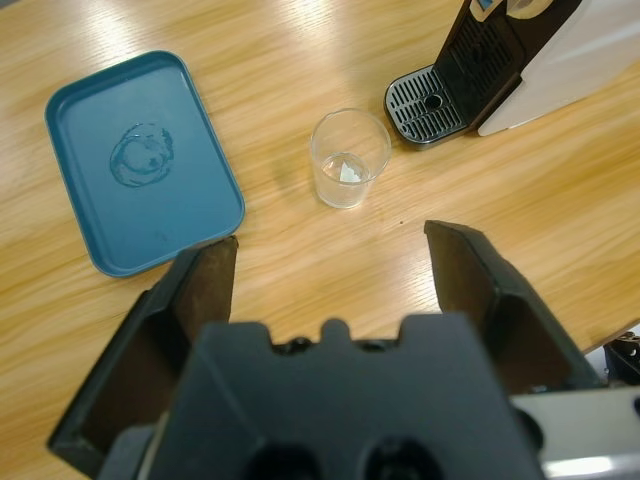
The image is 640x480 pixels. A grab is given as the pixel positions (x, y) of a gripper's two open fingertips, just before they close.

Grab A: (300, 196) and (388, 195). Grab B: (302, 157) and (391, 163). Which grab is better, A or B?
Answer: B

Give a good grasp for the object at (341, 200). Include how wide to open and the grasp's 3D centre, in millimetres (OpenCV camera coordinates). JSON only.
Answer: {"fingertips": [[304, 143], [393, 163]], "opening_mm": 90, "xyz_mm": [22, -104, 293]}

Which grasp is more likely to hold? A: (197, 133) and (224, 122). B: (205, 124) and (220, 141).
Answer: A

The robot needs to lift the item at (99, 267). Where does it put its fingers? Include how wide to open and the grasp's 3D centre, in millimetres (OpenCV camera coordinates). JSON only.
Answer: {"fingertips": [[201, 137], [224, 128]], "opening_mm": 28, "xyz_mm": [-132, -146, 343]}

